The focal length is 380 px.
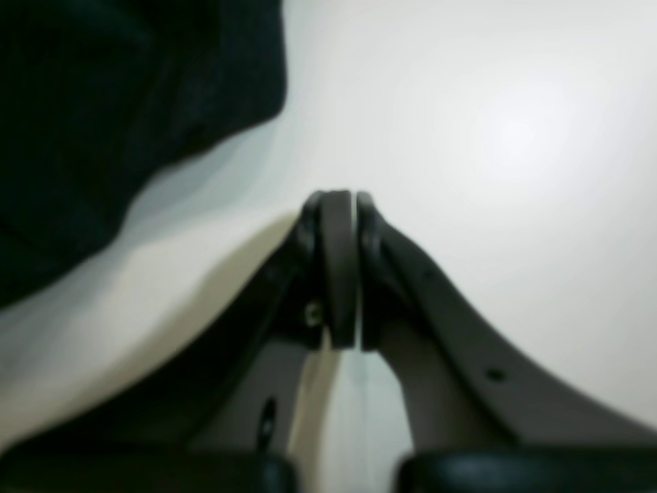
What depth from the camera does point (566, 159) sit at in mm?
126

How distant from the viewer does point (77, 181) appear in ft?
0.390

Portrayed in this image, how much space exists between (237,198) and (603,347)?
13.7 cm

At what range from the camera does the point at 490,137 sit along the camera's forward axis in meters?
0.124

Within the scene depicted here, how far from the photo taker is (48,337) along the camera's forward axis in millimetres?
120

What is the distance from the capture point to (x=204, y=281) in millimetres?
121

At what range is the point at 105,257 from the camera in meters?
0.121

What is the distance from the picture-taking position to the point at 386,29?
0.123 m

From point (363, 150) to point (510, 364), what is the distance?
0.276ft

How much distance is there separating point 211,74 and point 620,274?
154 millimetres

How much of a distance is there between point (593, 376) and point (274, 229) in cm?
12.3

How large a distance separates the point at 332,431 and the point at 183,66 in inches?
4.97

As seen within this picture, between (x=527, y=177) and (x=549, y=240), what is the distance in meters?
0.023

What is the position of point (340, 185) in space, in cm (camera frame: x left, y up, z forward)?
(-0.4, 2.0, 12.3)

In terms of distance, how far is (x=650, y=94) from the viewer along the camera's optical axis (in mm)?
128

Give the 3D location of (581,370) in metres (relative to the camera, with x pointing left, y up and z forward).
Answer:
(-0.090, -0.044, 0.127)

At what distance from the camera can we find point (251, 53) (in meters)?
0.120

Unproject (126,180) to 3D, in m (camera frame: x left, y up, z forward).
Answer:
(0.062, 0.020, 0.119)
